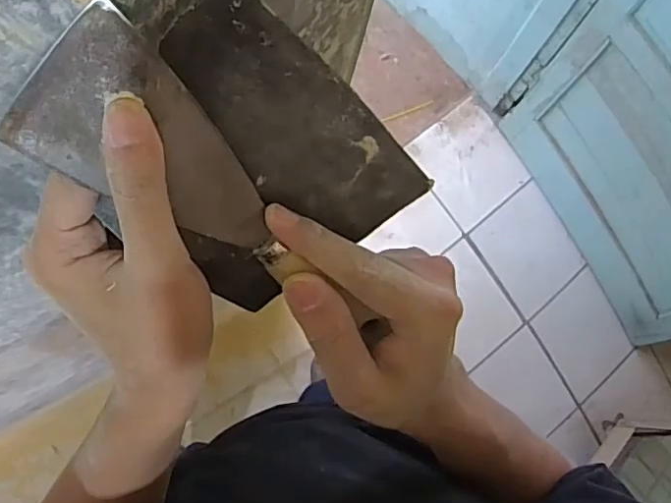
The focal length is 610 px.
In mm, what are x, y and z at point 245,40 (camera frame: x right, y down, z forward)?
(-35, -85, 232)

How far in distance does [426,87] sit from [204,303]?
192.1cm

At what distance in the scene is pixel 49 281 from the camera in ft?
0.744

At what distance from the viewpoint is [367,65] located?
1940 mm

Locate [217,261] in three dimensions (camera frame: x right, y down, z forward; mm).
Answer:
(-54, 5, 276)

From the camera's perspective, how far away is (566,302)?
1660 mm

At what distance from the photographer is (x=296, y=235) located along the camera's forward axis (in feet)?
0.838

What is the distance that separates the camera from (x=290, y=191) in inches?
10.47

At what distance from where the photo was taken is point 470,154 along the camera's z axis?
1715 millimetres

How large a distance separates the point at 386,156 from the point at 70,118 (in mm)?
140

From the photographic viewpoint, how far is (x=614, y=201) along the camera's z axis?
56.96 inches

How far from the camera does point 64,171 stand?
22.4 cm

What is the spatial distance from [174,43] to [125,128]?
4.6 centimetres

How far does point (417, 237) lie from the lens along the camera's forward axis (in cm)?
160.9

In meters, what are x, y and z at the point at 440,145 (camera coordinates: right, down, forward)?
(0.306, -0.291, 1.699)
